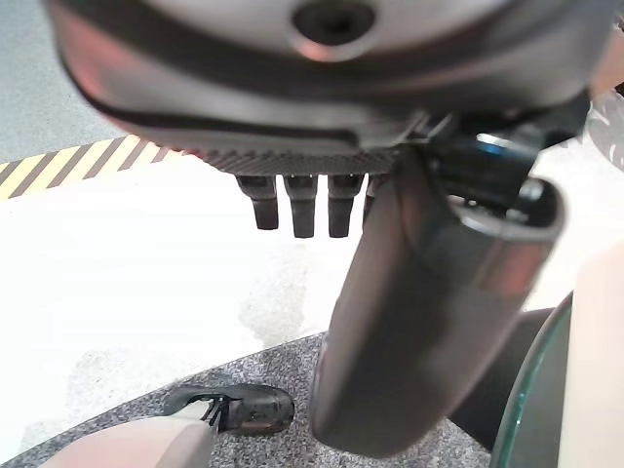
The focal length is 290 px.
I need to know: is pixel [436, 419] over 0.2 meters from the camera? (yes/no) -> no
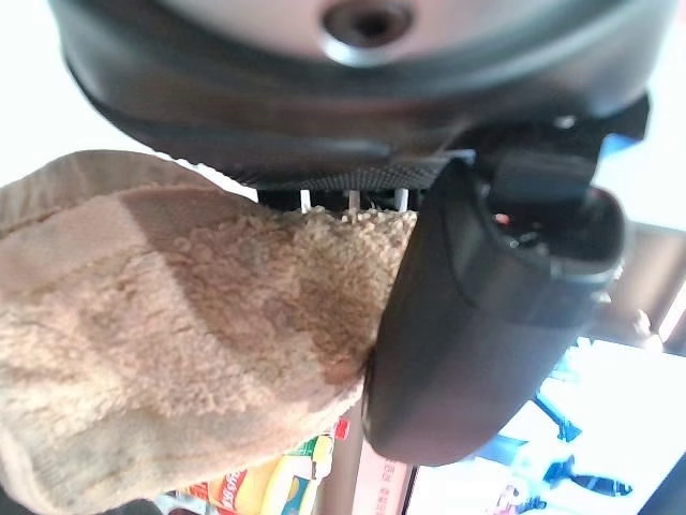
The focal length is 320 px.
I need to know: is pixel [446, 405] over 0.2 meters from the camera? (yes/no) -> no
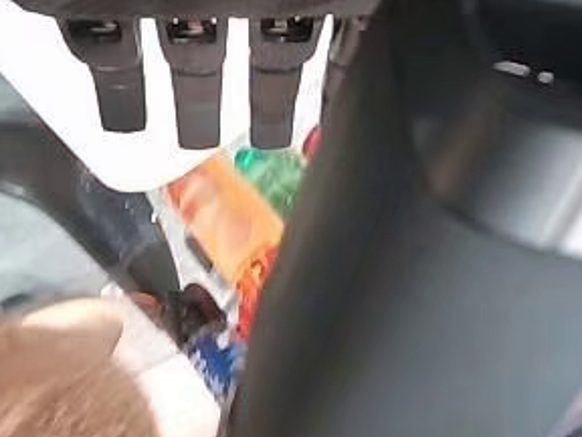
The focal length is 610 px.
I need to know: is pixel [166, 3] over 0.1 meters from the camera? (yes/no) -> no
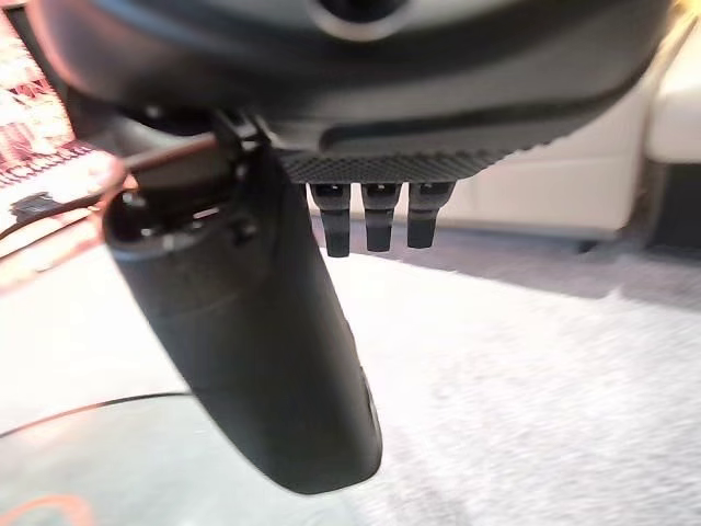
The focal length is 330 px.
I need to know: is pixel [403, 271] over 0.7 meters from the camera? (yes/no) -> yes
